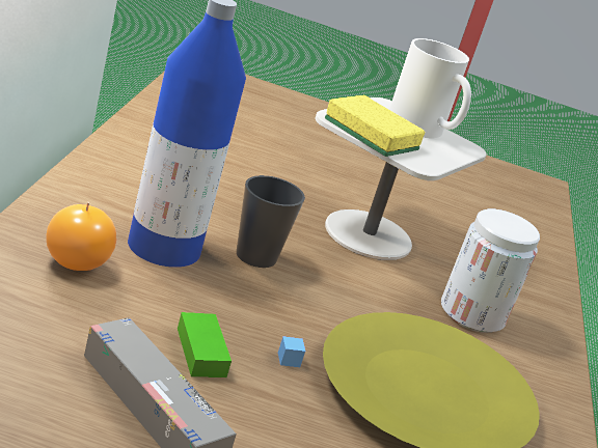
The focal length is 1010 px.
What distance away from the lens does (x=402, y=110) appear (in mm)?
1309

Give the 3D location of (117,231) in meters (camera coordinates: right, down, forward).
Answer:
(-0.217, 0.009, 1.217)

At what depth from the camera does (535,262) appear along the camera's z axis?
144.7 cm

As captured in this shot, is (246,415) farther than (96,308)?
No

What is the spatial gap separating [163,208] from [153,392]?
285 mm

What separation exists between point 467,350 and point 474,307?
0.068 metres

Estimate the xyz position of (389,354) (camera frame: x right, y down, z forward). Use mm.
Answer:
(102, 147, 1132)

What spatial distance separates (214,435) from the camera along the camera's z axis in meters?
0.886

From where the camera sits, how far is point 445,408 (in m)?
1.069

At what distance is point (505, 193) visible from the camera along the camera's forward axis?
5.402ft

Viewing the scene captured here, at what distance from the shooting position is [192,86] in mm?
1074

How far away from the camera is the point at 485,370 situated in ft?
3.746

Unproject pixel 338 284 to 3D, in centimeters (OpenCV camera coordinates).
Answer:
(5.0, 7.5, 124.5)

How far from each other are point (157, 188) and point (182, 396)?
11.70 inches

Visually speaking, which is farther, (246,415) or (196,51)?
(196,51)

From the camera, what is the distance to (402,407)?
105.1cm

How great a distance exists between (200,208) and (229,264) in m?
0.096

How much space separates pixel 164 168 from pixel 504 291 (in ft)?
1.404

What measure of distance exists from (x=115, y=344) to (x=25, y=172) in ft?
2.508

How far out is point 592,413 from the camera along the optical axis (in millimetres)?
1142
